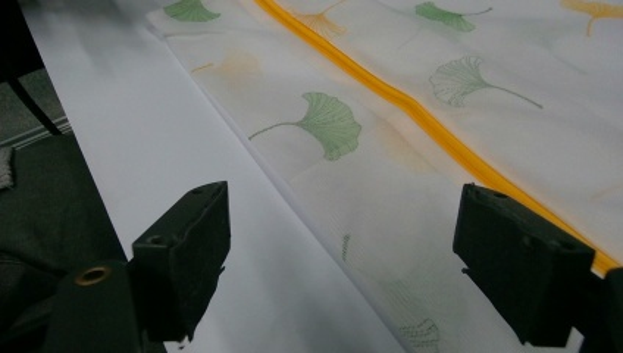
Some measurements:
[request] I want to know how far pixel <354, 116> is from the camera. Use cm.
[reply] About 18.1 cm
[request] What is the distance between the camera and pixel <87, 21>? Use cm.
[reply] About 26.2 cm
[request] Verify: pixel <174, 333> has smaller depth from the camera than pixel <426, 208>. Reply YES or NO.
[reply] YES
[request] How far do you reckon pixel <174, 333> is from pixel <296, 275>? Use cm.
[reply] About 6.8 cm
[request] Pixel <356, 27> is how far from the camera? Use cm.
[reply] About 23.4 cm
